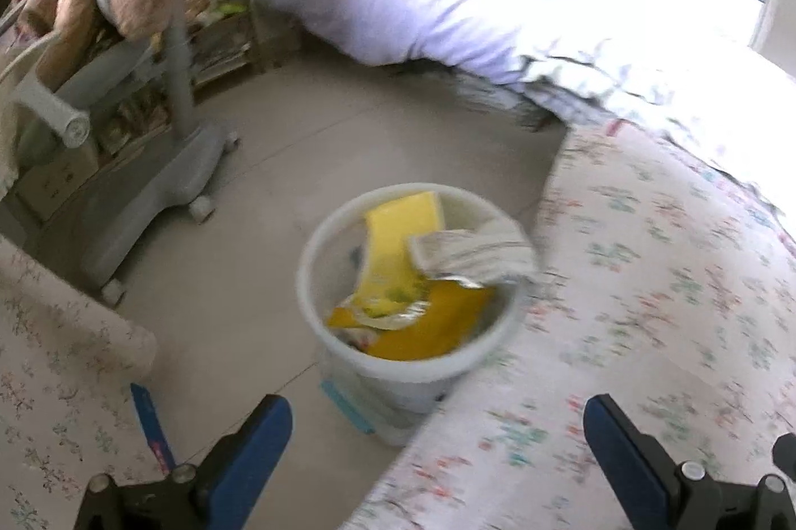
If the flat blue packet near (150, 427) were knocked directly away from the striped foil packet near (480, 251), would it slide toward the left or right edge of the picture? Answer: Left.
Suppose the camera were aimed squarely at the flat blue packet near (150, 427). Which way, left or right, should it pan to center the striped foil packet near (480, 251)? Answer: Right.
